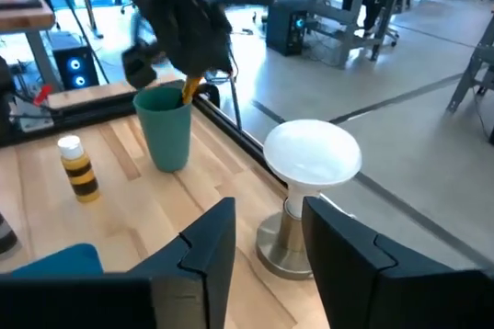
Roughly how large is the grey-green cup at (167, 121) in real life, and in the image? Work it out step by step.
True size ≈ 13.5 cm
Edges: (156, 87), (182, 167)
Size in the image = sqrt((182 - 156)^2 + (167 - 87)^2) = 84 px
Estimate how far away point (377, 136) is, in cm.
223.6
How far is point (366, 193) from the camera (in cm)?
173.3
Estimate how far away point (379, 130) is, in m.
2.296
